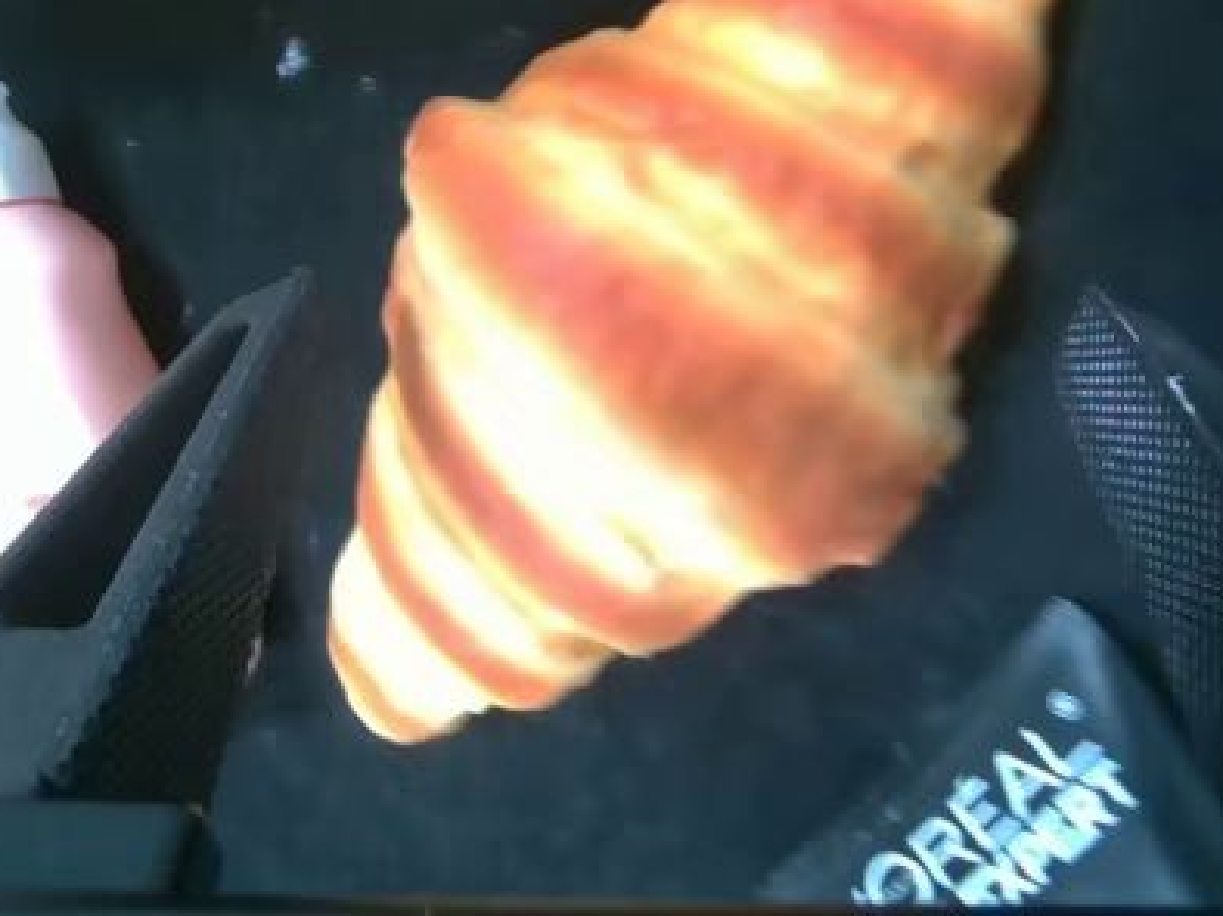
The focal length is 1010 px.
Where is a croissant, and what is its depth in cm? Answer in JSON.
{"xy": [687, 293], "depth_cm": 11.2}
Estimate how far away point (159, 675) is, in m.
0.08
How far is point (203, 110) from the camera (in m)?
0.18
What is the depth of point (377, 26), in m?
0.17
